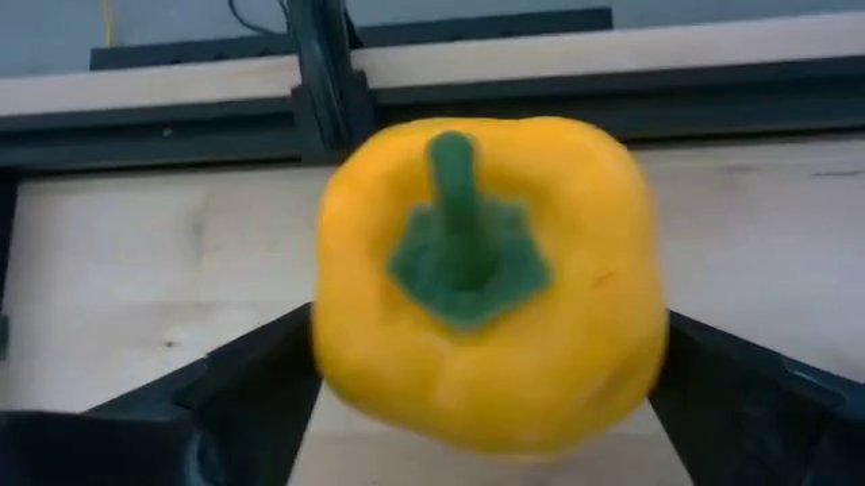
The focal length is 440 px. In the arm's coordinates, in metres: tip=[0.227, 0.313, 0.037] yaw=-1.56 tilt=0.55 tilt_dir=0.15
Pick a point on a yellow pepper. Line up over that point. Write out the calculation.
Yellow pepper: pixel (488, 282)
Spot straight below the gripper: (477, 323)
Gap right in the picture ≈ 0.002 m
Gap up in the picture ≈ 0.007 m
Picture right, in the arm's axes = (cos(yaw), sin(yaw)) = (cos(-1.56), sin(-1.56)) = (0.011, -1.000)
Picture up, in the arm's axes = (-sin(yaw), cos(yaw)) = (1.000, 0.011)
Move = gap right × picture right + gap up × picture up = 0.002 × (0.011, -1.000) + 0.007 × (1.000, 0.011) = (0.007, -0.002) m
New position = tip + move = (0.227, 0.313) + (0.007, -0.002) = (0.234, 0.311) m
Length of the move = √(0.007² + (-0.002)²) = 0.007 m
Lined up to begin with (within 0.02 m)? 0.007 < 0.02, so yes
